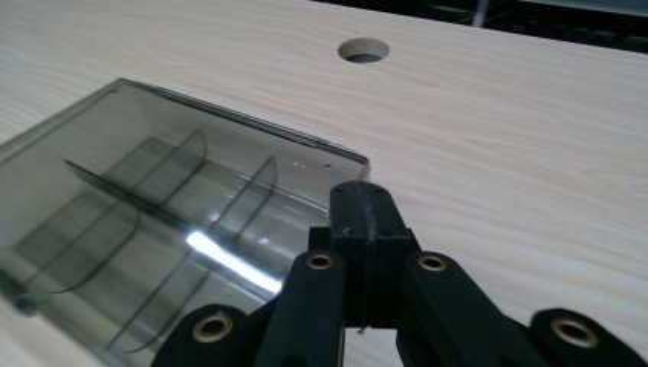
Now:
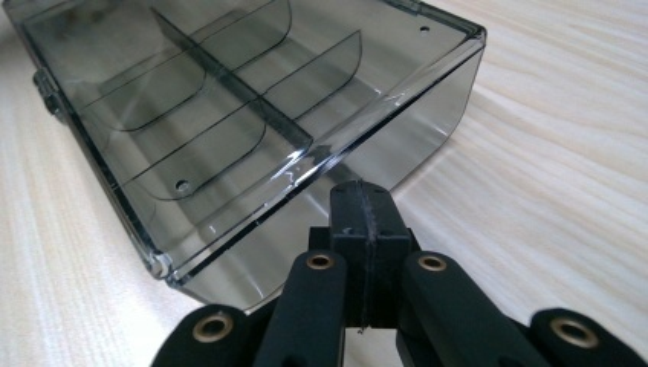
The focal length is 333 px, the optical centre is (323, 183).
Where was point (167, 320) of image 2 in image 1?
out of view
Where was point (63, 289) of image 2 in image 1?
out of view
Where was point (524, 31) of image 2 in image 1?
[230, 96]
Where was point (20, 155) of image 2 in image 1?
out of view
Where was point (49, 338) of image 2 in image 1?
out of view
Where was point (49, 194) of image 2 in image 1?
out of view
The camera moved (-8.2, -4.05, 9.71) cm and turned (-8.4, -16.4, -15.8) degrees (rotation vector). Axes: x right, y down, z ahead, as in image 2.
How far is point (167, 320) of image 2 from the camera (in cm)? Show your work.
Same point in image 1: out of view, so can't triangulate
Estimated depth ~ 12.1 cm
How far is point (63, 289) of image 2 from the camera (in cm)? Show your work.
Same point in image 1: out of view, so can't triangulate
Estimated depth ~ 13.3 cm
